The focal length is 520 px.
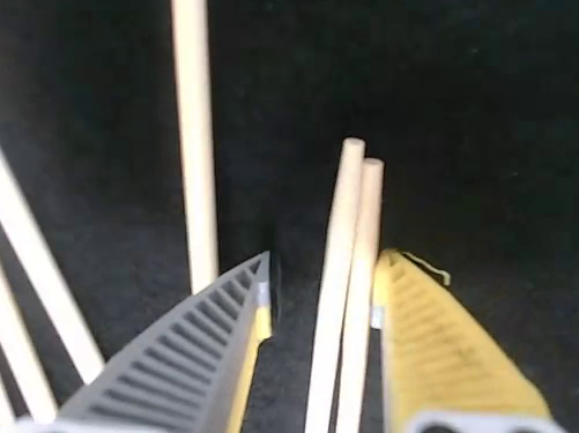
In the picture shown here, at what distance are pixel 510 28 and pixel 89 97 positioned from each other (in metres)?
0.084

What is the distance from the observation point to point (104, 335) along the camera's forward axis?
13.8 cm

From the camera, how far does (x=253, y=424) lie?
5.91 inches

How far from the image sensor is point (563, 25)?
9.6cm

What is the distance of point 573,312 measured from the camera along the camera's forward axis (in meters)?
0.127

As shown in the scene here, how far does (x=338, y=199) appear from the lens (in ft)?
0.375

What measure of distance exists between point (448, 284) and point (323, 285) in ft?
0.098

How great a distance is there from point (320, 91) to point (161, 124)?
1.35 inches

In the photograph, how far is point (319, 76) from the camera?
4.08 inches

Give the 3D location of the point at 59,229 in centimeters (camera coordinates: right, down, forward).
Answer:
(-5.3, 0.3, 12.4)

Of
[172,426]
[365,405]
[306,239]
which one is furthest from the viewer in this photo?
[365,405]

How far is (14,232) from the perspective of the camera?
0.125 metres

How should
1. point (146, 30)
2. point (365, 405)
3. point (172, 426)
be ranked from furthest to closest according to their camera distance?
point (365, 405), point (146, 30), point (172, 426)

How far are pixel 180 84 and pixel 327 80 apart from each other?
0.029m

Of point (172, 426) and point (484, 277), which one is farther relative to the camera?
point (484, 277)

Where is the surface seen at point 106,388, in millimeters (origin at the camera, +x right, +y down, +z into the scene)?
(-29, 28, 87)

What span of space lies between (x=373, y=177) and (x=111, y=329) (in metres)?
0.077

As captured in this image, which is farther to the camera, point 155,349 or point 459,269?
point 459,269

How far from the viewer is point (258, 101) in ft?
0.350

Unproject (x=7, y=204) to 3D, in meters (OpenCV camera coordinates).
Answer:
(-0.064, -0.003, 0.121)

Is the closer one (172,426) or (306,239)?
(172,426)

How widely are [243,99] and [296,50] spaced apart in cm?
1.5

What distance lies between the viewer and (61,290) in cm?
13.2
